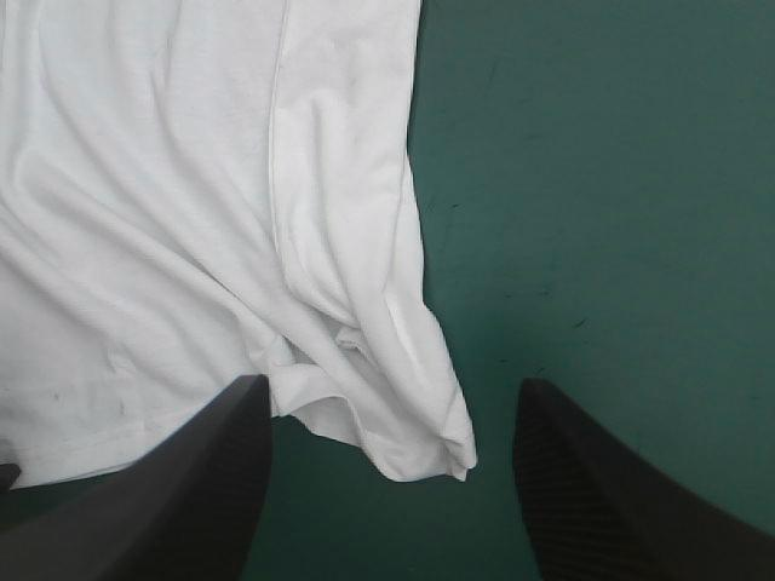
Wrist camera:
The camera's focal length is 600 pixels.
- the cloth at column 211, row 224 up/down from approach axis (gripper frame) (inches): 1.2 down
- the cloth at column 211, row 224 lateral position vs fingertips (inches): 4.1 left
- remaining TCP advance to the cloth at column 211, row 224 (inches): 9.2
